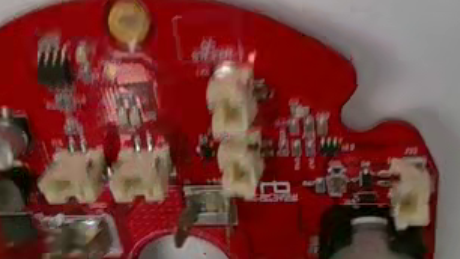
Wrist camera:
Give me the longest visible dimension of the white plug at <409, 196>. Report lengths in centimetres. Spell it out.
one centimetre
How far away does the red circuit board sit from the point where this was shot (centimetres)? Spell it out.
nine centimetres
